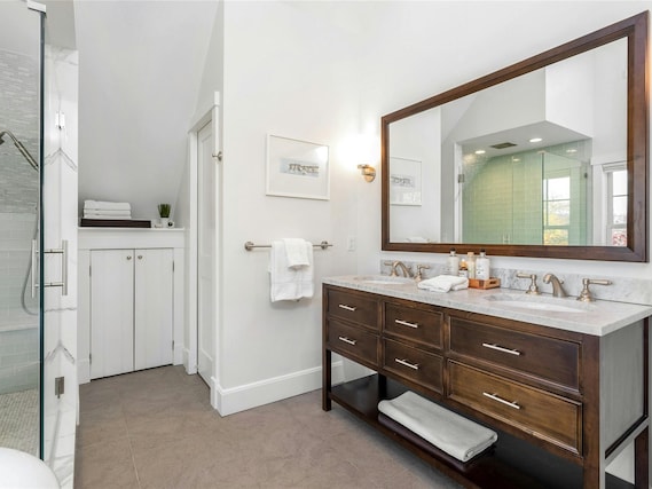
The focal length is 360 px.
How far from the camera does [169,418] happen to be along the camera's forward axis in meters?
2.26

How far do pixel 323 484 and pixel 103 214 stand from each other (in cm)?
257

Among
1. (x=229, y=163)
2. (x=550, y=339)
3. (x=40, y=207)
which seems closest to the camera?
(x=550, y=339)

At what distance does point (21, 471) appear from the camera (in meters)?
0.71

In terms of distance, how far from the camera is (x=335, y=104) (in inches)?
110

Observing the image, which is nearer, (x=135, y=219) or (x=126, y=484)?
(x=126, y=484)

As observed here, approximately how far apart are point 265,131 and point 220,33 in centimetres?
66

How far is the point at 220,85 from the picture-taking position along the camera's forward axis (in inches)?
92.9

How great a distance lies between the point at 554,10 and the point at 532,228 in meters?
1.06

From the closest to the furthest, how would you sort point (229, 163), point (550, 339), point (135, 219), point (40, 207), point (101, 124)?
1. point (550, 339)
2. point (40, 207)
3. point (229, 163)
4. point (101, 124)
5. point (135, 219)

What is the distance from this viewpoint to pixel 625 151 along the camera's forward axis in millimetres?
1507

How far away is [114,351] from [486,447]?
2.76 metres

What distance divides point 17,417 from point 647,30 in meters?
3.05

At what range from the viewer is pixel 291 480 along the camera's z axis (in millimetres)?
1686

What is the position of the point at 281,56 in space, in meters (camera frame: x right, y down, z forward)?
(-0.31, -1.30, 2.52)

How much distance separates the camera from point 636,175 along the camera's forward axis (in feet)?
4.81

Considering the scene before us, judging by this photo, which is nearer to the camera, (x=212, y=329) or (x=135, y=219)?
(x=212, y=329)

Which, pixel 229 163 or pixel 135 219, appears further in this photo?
pixel 135 219

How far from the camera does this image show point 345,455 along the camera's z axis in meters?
1.89

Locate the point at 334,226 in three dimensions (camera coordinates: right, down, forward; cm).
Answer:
(6, -14, 281)

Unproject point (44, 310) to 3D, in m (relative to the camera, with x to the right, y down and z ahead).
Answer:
(-1.18, 0.28, 1.54)

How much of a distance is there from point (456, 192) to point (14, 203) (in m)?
2.28

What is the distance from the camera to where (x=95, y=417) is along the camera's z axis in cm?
226
